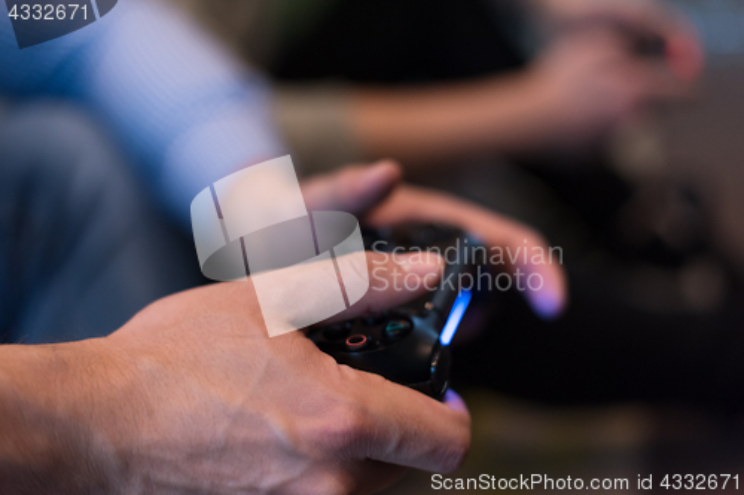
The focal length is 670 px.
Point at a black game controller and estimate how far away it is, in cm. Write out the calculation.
Position in the image: (414, 321)
Endpoints: (377, 373), (457, 229)
Apparent size = √((457 - 377)² + (373 - 229)²) = 165 px
True size ≈ 7.5 cm
Depth = focal length × true size / apparent size = 670 × 7.5 / 165 = 30.5 cm
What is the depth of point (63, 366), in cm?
26.3
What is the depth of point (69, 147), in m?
0.391
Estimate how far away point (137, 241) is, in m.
0.375
